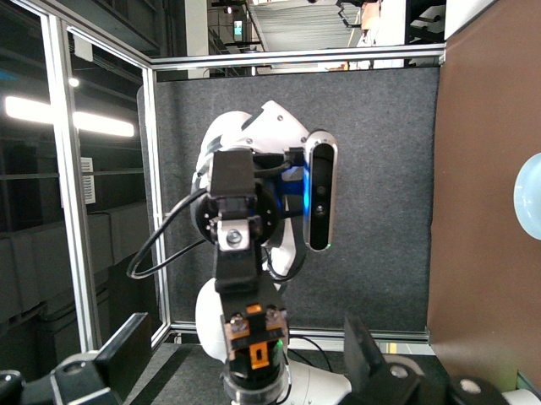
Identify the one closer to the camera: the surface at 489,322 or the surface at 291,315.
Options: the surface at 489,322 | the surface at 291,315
the surface at 489,322
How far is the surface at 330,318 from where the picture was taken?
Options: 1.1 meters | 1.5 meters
1.5 meters
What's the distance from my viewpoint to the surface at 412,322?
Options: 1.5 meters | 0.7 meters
1.5 meters
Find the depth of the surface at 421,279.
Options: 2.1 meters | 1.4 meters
1.4 meters
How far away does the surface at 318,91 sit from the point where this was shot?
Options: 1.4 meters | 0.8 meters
1.4 meters
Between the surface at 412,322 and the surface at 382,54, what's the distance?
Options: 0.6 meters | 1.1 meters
1.1 meters
